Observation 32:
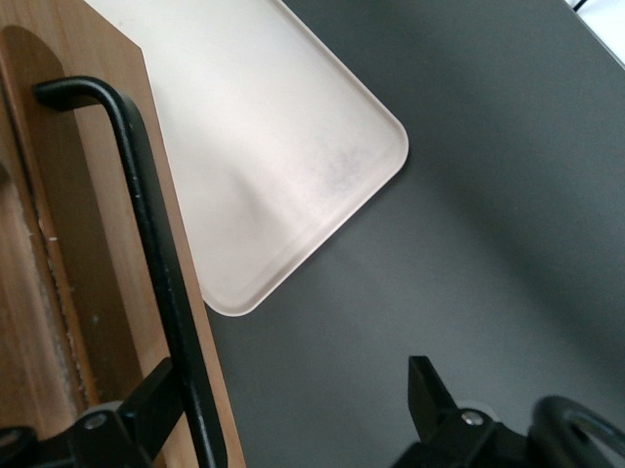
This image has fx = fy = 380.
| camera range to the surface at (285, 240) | 0.397 m. |
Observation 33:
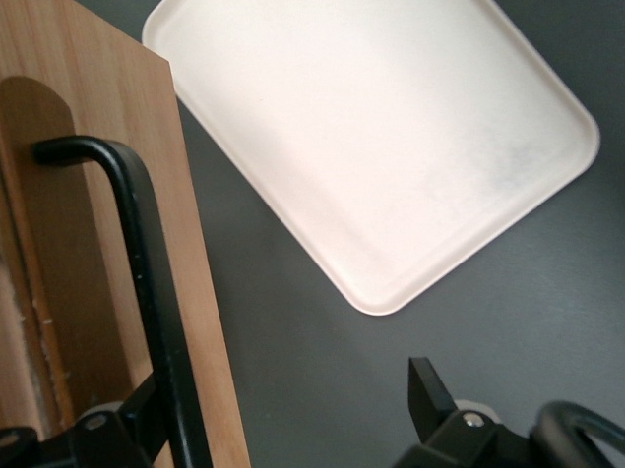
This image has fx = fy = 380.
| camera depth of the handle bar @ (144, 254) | 0.119 m. |
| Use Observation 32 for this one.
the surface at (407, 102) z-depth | 0.377 m. |
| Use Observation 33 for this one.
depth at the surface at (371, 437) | 0.408 m. |
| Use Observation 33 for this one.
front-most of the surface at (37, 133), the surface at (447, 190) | The surface at (37, 133). |
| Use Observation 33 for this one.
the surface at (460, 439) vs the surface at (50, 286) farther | The surface at (50, 286). |
